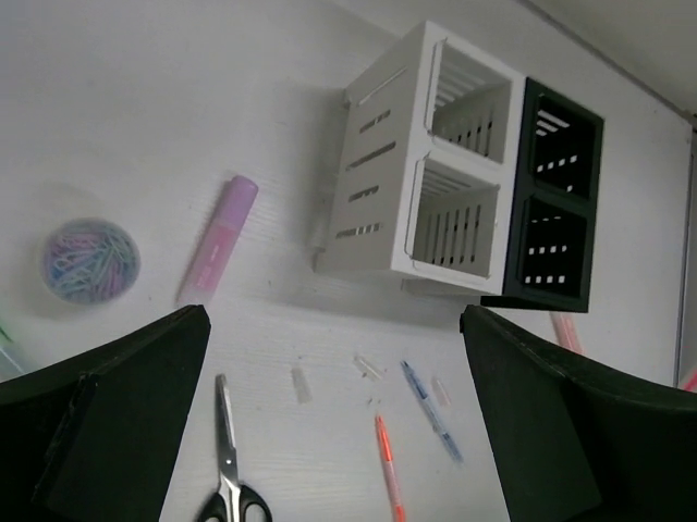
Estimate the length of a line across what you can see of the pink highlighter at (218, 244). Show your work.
True size ≈ 2.4 cm
Edge pixels: (204, 238), (232, 250)
Size in the image = √((232 − 204)² + (250 − 238)²) = 30 px
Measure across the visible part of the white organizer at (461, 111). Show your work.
True size ≈ 15.0 cm
Edge pixels: (344, 142), (514, 172)
Size in the image = √((514 − 344)² + (172 − 142)²) = 173 px
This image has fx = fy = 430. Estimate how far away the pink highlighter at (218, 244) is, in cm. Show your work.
Distance from the camera = focal length × true size / size in the image = 430 × 2.4 / 30 = 34.4 cm
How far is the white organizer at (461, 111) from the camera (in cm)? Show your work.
Distance from the camera = focal length × true size / size in the image = 430 × 15.0 / 173 = 37.3 cm
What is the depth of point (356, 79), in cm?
40.1
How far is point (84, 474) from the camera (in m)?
0.08
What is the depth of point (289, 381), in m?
0.39
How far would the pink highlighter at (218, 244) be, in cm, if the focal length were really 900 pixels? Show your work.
Distance from the camera = focal length × true size / size in the image = 900 × 2.4 / 30 = 72.0 cm
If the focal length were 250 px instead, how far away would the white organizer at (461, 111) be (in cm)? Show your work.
Distance from the camera = focal length × true size / size in the image = 250 × 15.0 / 173 = 21.7 cm
